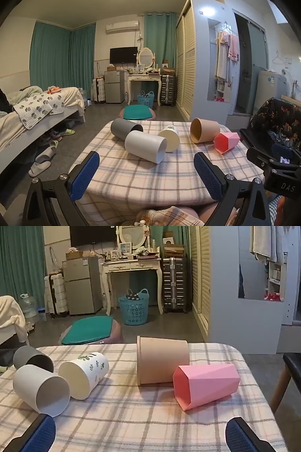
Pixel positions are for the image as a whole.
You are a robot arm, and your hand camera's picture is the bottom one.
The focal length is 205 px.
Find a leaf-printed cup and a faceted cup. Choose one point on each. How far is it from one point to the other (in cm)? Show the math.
Leaf-printed cup: pixel (84, 375), depth ≈ 31.8 cm
Faceted cup: pixel (203, 386), depth ≈ 27.9 cm
Gap in the image plane ≈ 18.0 cm
Depth gap = 31.8 - 27.9 = 3.9 cm
Total distance = √(gap in the image plane² + depth gap²) = √(18.0² + 3.9²) = 18.4 cm
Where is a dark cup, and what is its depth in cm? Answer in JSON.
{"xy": [32, 359], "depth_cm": 36.1}
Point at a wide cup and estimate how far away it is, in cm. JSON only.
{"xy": [161, 359], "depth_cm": 33.1}
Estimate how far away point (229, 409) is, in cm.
29.0
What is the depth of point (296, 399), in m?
0.95
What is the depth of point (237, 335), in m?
1.41
